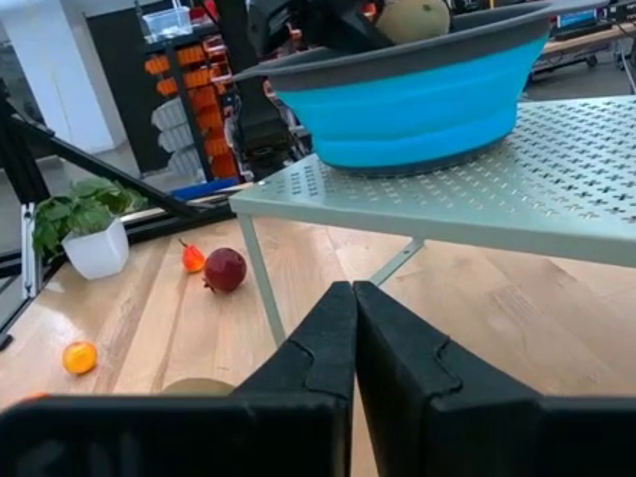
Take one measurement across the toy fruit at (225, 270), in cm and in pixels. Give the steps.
Actual span ≈ 4.9 cm
Opposite edges: (225, 248), (225, 291)
Span in the image = 291 − 248 = 43 px
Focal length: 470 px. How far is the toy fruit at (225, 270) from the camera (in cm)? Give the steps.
Distance = focal length × actual span ÷ span in the image = 470 × 4.9 ÷ 43 = 53.6 cm
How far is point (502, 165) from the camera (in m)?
0.278
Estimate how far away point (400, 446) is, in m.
0.069
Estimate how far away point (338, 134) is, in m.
0.292
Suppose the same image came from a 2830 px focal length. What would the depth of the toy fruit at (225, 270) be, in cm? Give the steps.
Distance = focal length × actual span ÷ span in the image = 2830 × 4.9 ÷ 43 = 322.5 cm
